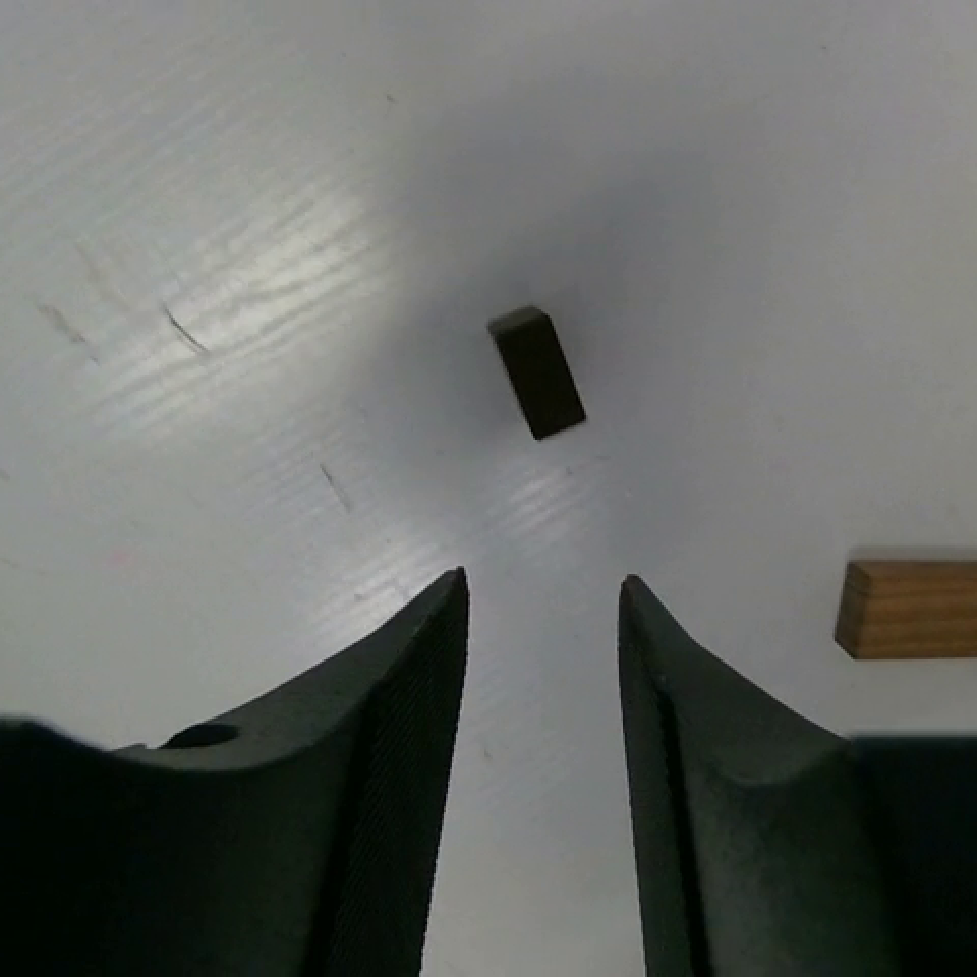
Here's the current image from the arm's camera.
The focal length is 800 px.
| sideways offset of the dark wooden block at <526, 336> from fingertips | left by 6 millimetres |
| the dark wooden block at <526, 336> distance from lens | 196 millimetres |
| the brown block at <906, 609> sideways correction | right by 114 millimetres |
